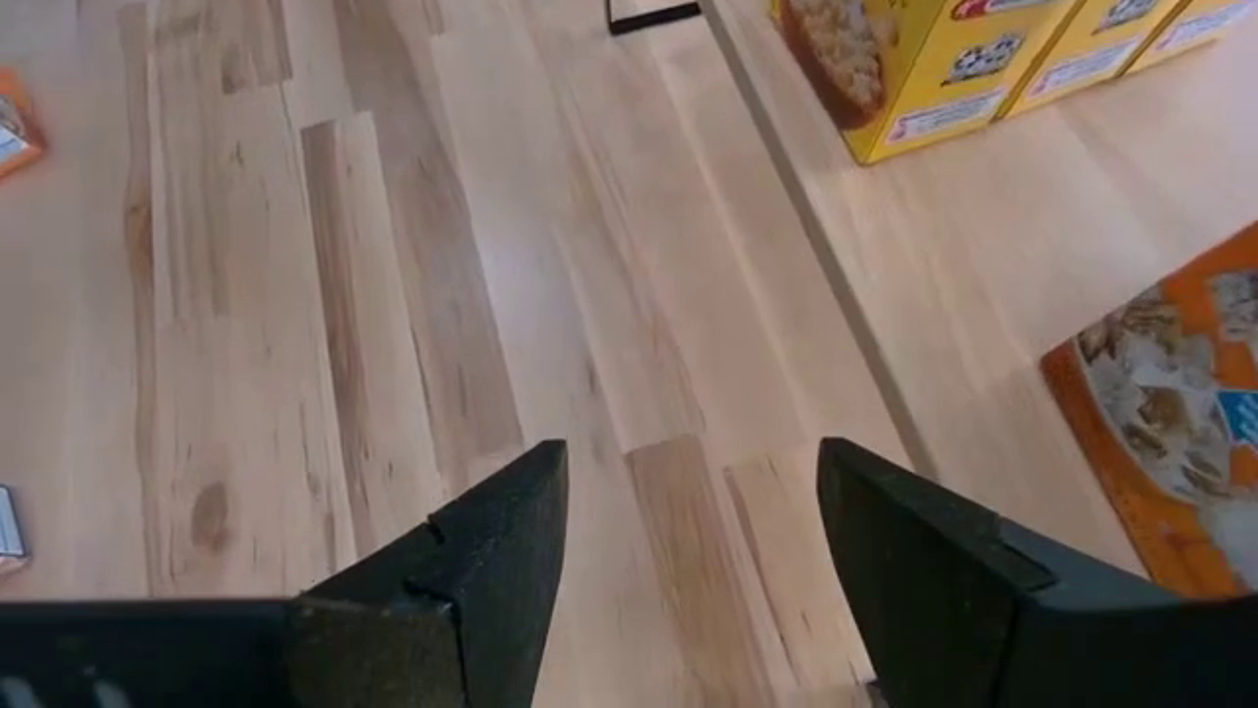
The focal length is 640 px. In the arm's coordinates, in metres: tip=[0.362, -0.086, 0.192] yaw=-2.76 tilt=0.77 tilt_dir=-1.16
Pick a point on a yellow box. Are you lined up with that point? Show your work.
Yellow box: pixel (1176, 36)
Going straight down, the gripper lands at: (674, 569)
Offset right in the picture ≈ 0.154 m
Offset up in the picture ≈ 0.143 m
Picture right, in the arm's axes = (cos(yaw), sin(yaw)) = (cos(-2.76), sin(-2.76)) = (-0.928, -0.372)
Picture up, in the arm's axes = (-sin(yaw), cos(yaw)) = (0.372, -0.928)
Move = offset right · picture right + offset up · picture up = 0.154 · (-0.928, -0.372) + 0.143 · (0.372, -0.928) = (-0.090, -0.190) m
Target = tip + move = (0.362, -0.086) + (-0.090, -0.190) = (0.272, -0.276) m
Length of the move = √((-0.090)² + (-0.190)²) = 0.210 m
Lined up (within 0.02 m)? 0.210 ≥ 0.02, so no
